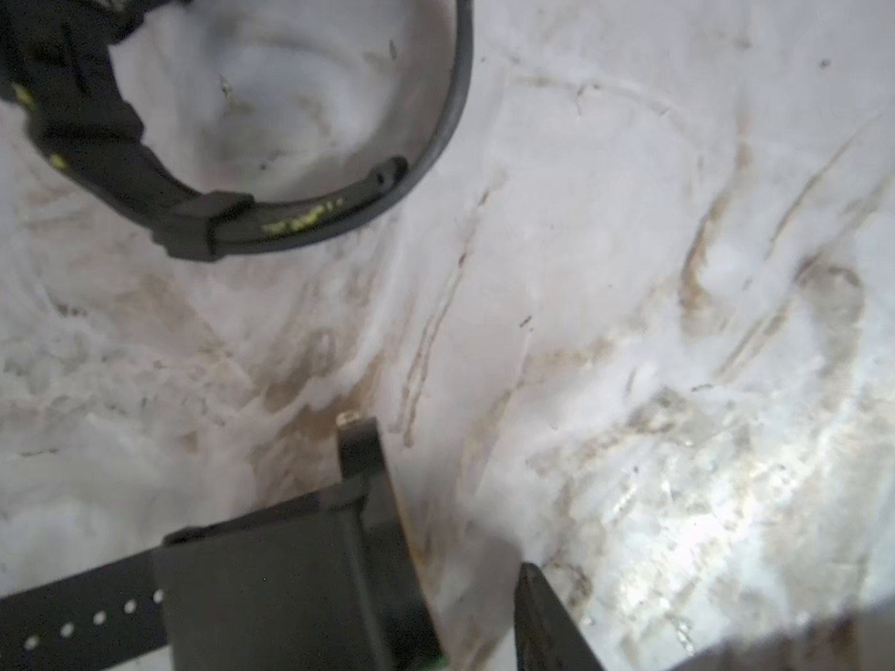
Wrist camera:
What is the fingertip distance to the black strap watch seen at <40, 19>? 12.1 centimetres
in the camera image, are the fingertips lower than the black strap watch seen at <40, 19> yes
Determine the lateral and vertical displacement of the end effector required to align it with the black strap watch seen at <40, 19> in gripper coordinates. 6.2 centimetres left, 10.1 centimetres up
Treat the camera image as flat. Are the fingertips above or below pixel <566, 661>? above
